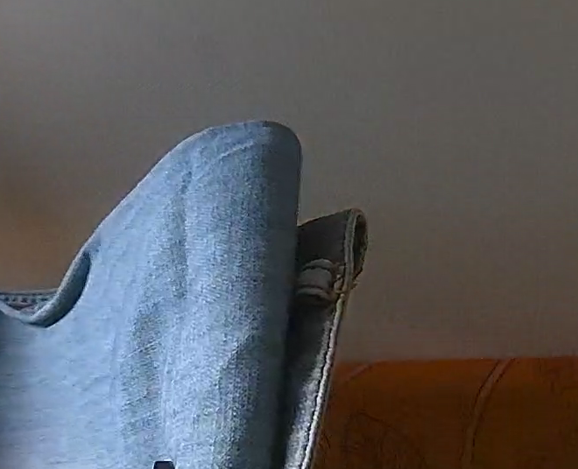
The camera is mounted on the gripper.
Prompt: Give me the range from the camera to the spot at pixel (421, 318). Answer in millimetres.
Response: About 282 millimetres

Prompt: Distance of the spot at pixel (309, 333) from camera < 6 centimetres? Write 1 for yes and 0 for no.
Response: 0

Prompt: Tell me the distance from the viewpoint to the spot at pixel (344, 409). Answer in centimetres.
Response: About 27.1 centimetres

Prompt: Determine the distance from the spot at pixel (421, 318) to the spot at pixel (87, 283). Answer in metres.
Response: About 0.174 metres

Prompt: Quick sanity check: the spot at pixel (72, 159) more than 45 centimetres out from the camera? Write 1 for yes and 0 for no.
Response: 0

